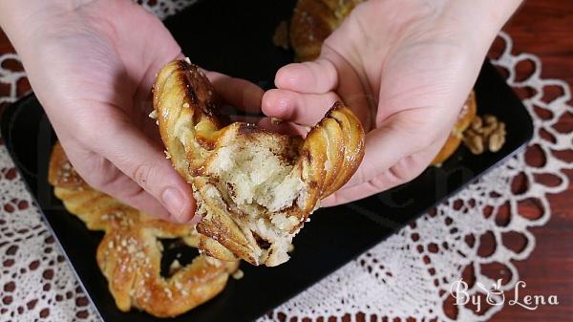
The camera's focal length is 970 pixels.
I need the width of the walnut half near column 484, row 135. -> That'd be about 2.5 centimeters.
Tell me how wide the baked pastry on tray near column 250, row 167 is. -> Just about 9.4 centimeters.
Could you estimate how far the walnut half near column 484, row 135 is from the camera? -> About 61.4 centimeters from the camera.
